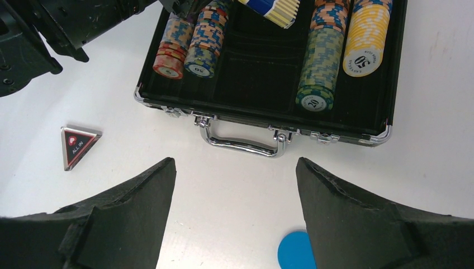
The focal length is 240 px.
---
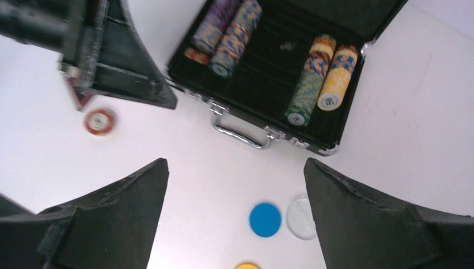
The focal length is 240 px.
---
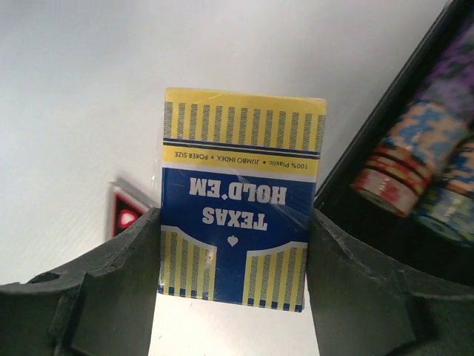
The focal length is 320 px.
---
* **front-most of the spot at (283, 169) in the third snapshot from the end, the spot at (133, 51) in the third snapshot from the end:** spot at (283, 169) in the third snapshot from the end
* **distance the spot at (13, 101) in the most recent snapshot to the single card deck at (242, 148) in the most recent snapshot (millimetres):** 244
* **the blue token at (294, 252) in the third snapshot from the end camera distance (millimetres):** 259
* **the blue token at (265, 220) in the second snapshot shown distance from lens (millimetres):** 371
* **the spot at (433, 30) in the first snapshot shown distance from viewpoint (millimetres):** 278
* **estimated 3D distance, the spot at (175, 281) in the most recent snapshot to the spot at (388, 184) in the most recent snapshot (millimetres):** 139
